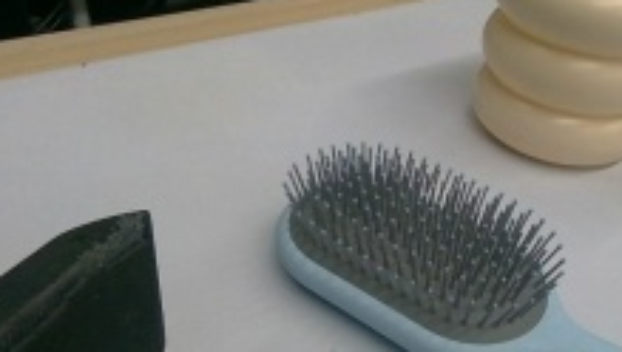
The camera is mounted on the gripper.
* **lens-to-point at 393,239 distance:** 230 mm
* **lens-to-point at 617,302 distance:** 246 mm
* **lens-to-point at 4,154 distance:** 313 mm
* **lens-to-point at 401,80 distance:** 393 mm
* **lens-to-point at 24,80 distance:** 370 mm
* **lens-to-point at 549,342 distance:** 206 mm
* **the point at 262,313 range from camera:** 239 mm
